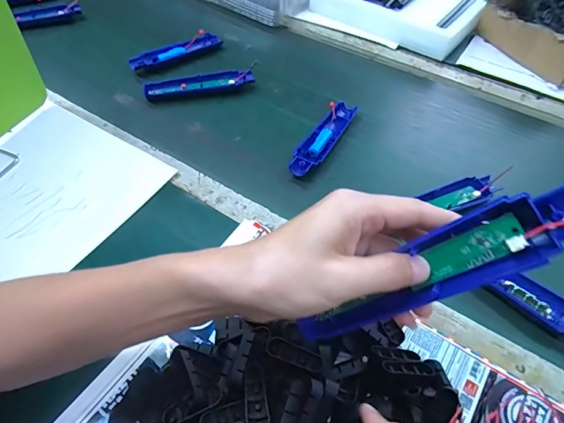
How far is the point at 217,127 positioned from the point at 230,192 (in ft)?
0.451

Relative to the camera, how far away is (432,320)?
403 millimetres

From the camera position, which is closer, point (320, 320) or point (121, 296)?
point (121, 296)

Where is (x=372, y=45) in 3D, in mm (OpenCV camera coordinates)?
(167, -310, 741)

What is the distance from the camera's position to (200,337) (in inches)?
14.24

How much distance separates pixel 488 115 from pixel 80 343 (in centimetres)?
64.7

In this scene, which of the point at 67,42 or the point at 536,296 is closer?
the point at 536,296

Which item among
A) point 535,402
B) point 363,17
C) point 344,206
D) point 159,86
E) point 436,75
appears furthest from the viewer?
point 363,17

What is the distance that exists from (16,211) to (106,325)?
29.2cm

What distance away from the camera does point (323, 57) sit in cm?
72.3

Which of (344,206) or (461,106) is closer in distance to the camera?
(344,206)

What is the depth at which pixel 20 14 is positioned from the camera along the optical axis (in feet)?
2.333

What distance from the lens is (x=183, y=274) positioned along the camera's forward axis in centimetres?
22.7

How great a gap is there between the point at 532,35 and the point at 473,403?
61.0 centimetres

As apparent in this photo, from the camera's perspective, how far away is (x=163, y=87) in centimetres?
60.5

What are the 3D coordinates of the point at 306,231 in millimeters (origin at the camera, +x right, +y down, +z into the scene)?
(14, 11, 223)

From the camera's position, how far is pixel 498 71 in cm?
70.2

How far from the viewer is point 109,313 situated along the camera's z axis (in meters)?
0.233

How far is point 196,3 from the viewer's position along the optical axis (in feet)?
2.592

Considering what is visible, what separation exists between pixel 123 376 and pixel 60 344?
11.5 cm

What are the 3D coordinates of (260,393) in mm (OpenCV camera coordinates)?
(-17, 141, 299)

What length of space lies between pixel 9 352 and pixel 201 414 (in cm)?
13.9

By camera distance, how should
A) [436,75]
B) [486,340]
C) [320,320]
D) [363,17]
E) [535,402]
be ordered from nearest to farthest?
[320,320], [535,402], [486,340], [436,75], [363,17]
